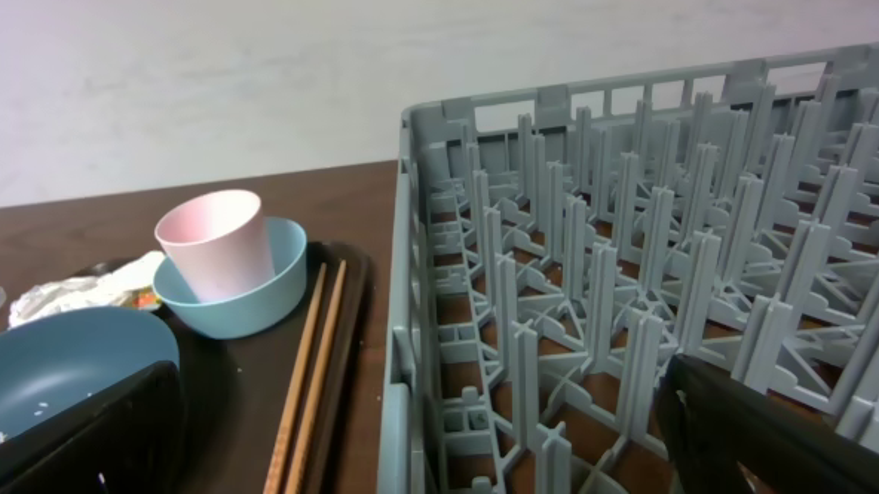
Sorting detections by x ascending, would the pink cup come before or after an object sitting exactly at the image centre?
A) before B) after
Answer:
A
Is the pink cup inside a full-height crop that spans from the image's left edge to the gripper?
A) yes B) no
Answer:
A
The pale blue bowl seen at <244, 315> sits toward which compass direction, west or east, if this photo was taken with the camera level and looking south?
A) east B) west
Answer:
A
